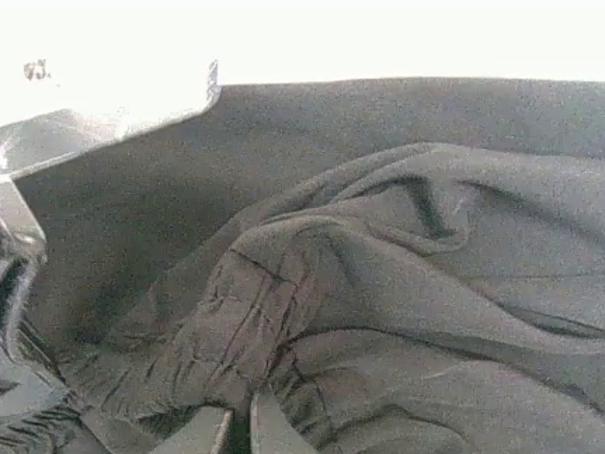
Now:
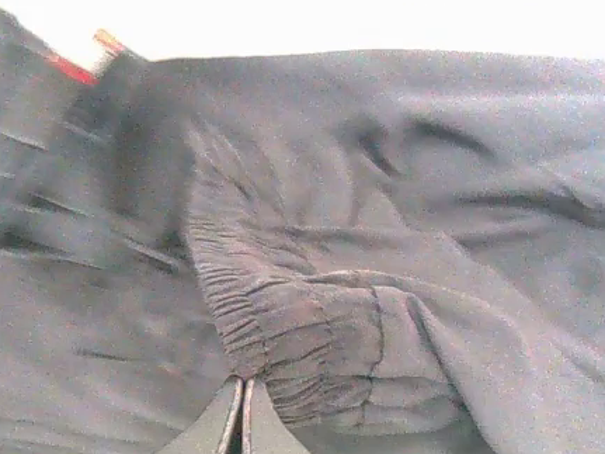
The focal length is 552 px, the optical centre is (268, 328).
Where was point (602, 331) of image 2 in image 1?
out of view
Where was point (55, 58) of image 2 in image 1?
moved
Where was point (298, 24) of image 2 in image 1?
[318, 24]
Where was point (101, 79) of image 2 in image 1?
moved
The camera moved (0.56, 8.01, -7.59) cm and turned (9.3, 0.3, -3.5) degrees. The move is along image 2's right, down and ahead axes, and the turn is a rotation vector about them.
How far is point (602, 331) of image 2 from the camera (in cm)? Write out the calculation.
Same point in image 1: out of view, so can't triangulate
Estimated depth ~ 26.1 cm
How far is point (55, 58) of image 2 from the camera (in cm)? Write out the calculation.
Same point in image 1: it moved, so can't triangulate
Estimated depth ~ 18.0 cm
